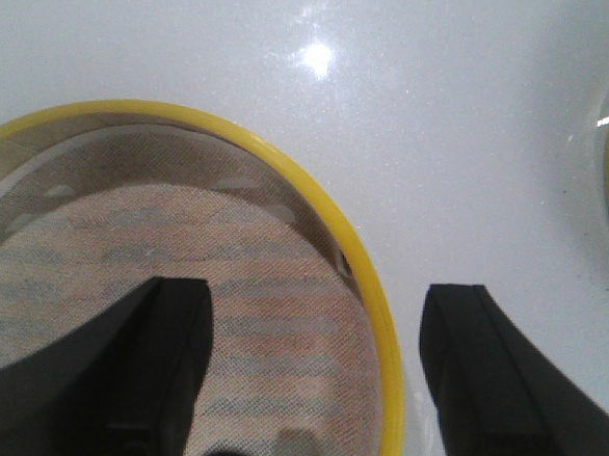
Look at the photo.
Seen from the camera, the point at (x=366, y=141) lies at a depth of 247 millimetres.
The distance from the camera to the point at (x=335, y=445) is 200 millimetres.
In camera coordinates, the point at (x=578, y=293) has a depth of 224 millimetres.
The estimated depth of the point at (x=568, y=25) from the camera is 243 millimetres.
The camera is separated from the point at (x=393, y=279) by 235 millimetres.
